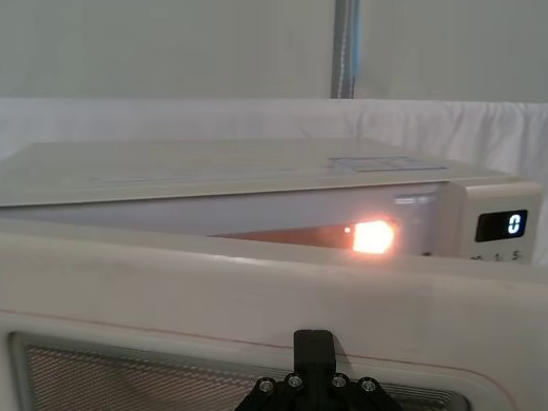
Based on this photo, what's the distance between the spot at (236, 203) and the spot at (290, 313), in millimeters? approx. 110 mm
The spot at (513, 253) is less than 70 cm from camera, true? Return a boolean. true
